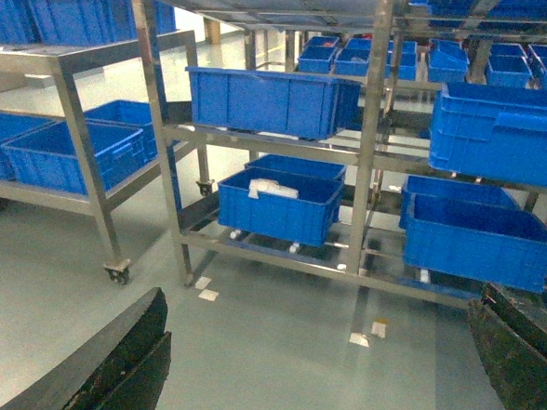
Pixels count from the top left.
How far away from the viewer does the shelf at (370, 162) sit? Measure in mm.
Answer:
981
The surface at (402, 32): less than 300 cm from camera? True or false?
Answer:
True.
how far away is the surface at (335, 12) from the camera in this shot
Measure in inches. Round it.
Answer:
43
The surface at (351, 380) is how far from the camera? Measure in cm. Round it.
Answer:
115
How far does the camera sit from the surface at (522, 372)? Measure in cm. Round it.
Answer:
8
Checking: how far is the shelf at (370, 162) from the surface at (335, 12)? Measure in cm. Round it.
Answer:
47
